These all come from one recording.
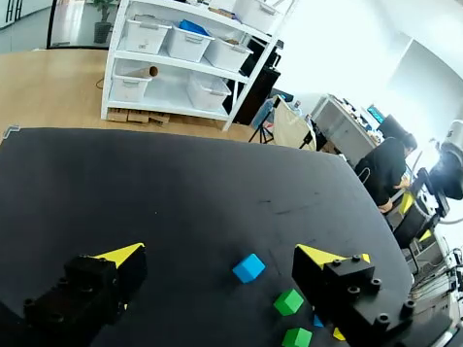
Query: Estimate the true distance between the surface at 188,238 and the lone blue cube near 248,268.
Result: around 98 millimetres
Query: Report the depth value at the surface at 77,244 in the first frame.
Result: around 200 millimetres
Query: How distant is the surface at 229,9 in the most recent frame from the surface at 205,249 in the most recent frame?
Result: around 1721 millimetres
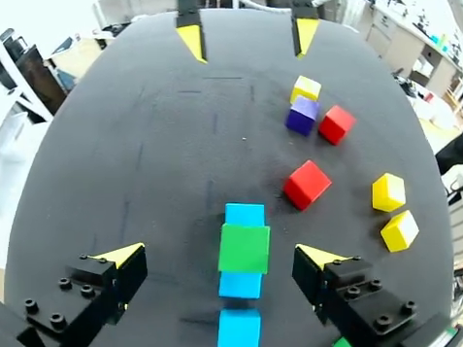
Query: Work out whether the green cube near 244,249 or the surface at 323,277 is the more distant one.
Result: the green cube near 244,249
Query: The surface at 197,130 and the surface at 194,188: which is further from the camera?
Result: the surface at 197,130
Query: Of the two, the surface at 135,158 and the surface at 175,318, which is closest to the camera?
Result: the surface at 175,318
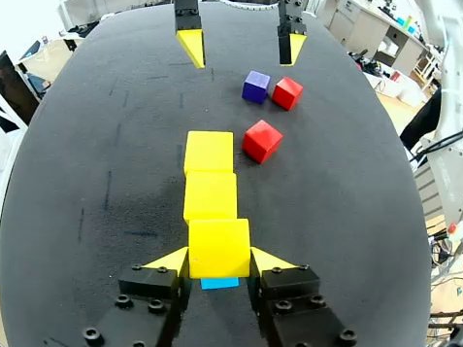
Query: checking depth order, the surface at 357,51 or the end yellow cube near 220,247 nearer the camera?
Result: the end yellow cube near 220,247
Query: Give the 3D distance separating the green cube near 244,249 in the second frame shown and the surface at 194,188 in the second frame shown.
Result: around 98 millimetres
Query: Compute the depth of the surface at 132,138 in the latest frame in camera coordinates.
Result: around 232 millimetres
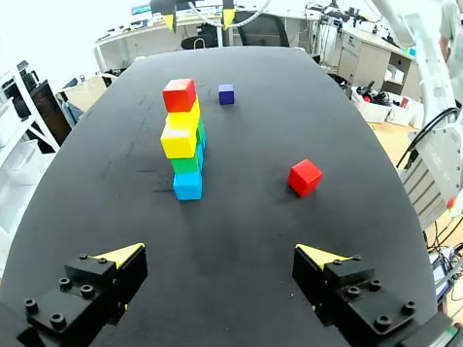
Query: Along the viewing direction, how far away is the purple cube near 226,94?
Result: around 384 millimetres
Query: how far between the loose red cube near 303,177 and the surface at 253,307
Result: around 158 millimetres
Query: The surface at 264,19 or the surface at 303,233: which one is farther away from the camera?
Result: the surface at 264,19
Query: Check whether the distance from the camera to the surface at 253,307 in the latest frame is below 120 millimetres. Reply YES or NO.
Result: NO
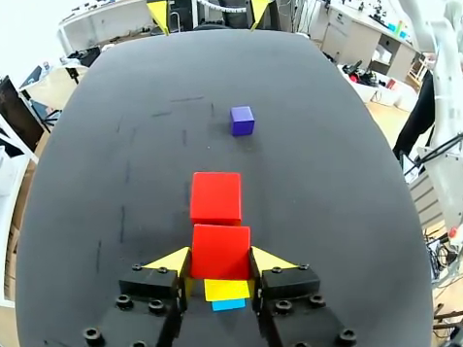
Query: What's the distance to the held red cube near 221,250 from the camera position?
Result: around 99 millimetres
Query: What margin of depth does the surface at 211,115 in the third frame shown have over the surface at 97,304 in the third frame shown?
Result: around 110 millimetres
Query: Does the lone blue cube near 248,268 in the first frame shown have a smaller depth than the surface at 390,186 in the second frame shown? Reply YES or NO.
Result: NO
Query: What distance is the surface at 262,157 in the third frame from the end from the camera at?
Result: around 218 millimetres
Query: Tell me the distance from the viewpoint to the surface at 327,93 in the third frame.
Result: around 303 millimetres
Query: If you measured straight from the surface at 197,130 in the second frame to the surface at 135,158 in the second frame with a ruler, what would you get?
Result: around 80 millimetres
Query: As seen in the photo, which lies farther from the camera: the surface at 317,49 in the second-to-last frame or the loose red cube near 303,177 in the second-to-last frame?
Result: the surface at 317,49 in the second-to-last frame
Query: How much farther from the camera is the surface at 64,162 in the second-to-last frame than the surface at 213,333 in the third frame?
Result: 164 millimetres
